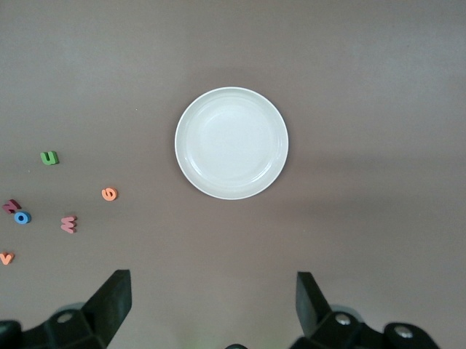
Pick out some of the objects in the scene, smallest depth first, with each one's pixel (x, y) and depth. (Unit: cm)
- white plate: [231, 143], 51.2 cm
- orange letter: [108, 193], 53.7 cm
- blue letter o: [20, 217], 54.9 cm
- orange letter: [6, 258], 56.8 cm

